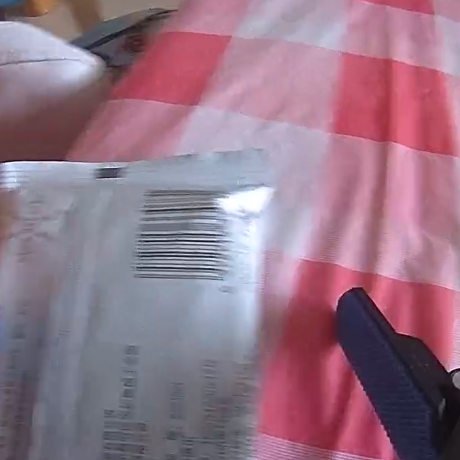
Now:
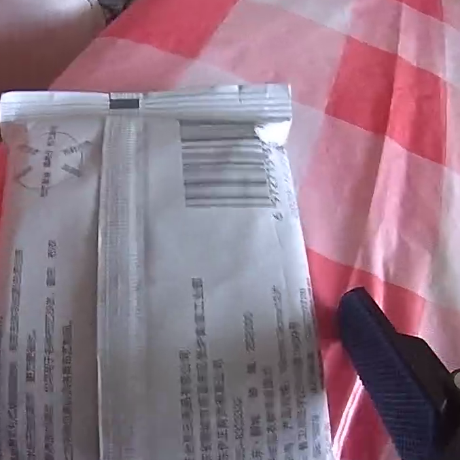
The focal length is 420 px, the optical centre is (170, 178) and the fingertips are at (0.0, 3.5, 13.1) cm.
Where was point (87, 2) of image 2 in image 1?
[92, 68]
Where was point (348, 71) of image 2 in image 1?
[348, 85]
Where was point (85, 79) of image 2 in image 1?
[99, 142]
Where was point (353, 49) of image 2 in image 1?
[350, 64]
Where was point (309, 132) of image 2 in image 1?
[314, 152]
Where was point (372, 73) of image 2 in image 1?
[371, 82]
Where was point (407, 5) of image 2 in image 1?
[396, 7]
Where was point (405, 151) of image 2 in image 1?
[415, 151]
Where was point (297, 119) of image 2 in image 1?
[302, 142]
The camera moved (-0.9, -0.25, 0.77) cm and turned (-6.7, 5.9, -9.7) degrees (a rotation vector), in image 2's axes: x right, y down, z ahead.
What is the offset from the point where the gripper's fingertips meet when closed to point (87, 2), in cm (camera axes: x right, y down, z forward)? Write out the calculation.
In image 1: (92, 68)
Lens distortion: too large to triangulate
Depth ~ 21.0 cm
Right of the camera ~ -4.5 cm
Down from the camera ~ -9.5 cm
Offset = (right, down, depth) - fingertips = (-4.5, -9.5, 21.0) - (0.0, 3.5, 13.1) = (-4.5, -13.0, 7.9) cm
Between the fingers? no
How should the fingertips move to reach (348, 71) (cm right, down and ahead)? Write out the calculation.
In image 1: (348, 85)
Lens distortion: large, but it has little effect on this depth
With the camera's turn undone = (348, 85) rotated by (6.7, -5.9, 9.7) degrees = (320, 65)
Shift in x = 320 - 348 = -28 px
Pixels from centre = 320 - 170 = 150 px
Depth = (focal length * move right - pixels from centre * move ahead) / shift = (420 * (-0.9) - 150 * 0.77) / (-28) = (-378 - 115.5) / (-28) = -493.5 / (-28) = 17.6 cm
Right of the camera ~ 8.2 cm
Down from the camera ~ -4.9 cm
Offset = (right, down, depth) - fingertips = (8.2, -4.9, 17.6) - (0.0, 3.5, 13.1) = (8.2, -8.4, 4.5) cm
Between the fingers? no
